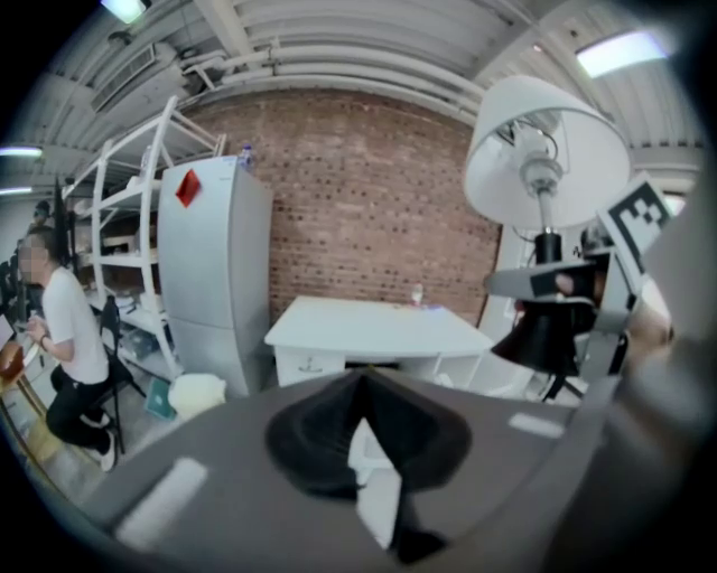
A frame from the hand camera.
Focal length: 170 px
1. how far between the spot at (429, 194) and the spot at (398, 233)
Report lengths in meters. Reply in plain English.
The distance is about 0.44 meters.
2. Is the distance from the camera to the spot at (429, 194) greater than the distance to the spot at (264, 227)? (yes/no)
yes
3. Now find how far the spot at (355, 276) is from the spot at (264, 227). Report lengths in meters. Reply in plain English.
approx 0.77 meters
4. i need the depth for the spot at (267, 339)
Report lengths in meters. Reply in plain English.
0.64 meters or so.
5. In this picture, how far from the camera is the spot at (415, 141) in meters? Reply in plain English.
Around 1.11 meters.
